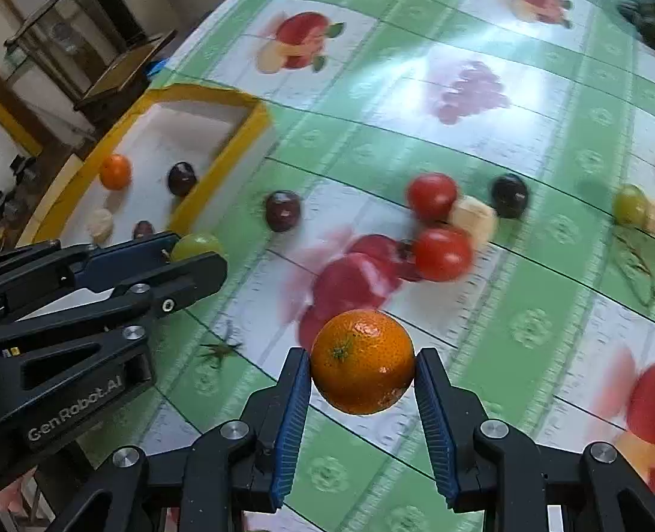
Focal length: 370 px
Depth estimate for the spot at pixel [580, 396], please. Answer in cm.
15.7 centimetres.
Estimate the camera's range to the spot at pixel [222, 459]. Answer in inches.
2.7 inches.
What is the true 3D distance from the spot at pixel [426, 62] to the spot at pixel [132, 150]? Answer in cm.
31.7 centimetres.
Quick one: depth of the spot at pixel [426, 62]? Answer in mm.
299 millimetres.
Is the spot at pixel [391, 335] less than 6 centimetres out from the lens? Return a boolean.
False
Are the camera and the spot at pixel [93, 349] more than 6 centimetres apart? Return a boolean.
True
